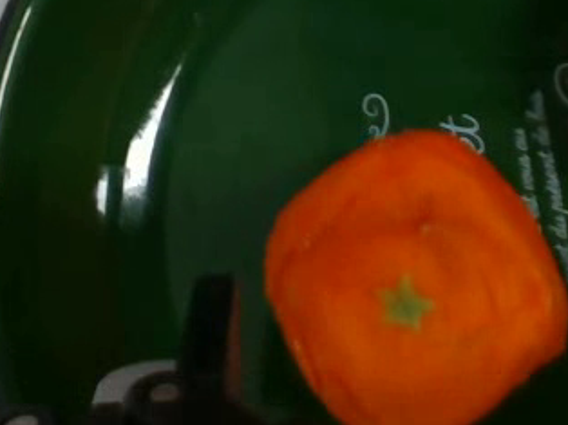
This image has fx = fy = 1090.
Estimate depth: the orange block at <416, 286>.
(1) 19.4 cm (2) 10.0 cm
(1)
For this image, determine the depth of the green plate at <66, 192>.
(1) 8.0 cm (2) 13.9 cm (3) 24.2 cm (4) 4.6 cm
(3)
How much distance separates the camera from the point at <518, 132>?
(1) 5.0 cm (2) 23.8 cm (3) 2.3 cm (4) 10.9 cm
(2)
